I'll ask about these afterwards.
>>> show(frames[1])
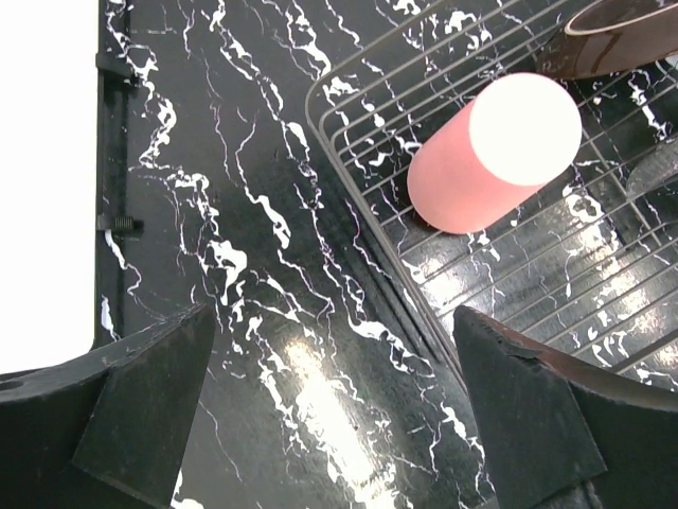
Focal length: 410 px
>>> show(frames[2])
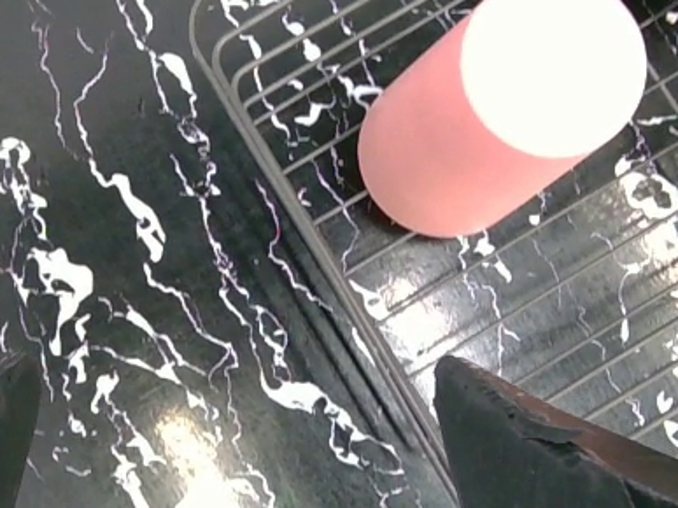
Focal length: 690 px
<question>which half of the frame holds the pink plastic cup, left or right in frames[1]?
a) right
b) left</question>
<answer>a</answer>
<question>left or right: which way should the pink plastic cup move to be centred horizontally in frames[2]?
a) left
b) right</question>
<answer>a</answer>
